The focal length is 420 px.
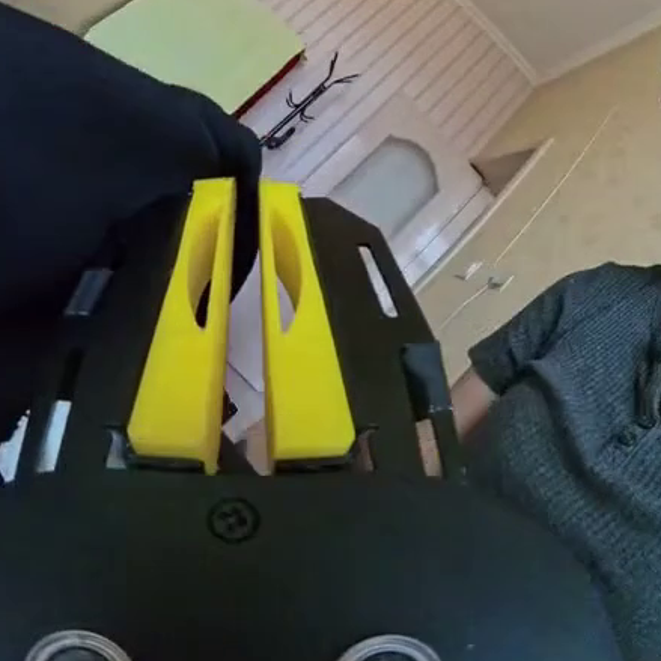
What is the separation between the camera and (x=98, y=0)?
1.656 metres

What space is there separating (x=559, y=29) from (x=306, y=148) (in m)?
1.960

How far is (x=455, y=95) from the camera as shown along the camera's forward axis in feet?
8.934

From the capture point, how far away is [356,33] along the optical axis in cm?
243.3

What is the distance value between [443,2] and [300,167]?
1.770m

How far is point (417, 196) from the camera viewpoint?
9.327ft

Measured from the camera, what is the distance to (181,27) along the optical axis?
1.980m

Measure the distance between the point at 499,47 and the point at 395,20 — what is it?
918 mm

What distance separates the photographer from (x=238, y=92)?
217.8 centimetres

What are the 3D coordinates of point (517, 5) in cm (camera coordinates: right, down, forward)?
(142.7, -207.3, 222.2)

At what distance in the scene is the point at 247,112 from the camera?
2408mm

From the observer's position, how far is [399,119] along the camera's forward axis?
2669 mm

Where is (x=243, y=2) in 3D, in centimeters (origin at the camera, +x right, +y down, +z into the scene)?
(-49.4, -202.1, 205.7)

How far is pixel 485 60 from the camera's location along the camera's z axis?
2.719 metres

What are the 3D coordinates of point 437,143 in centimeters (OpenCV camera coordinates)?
(80.0, -126.3, 278.4)

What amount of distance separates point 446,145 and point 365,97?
69.4cm
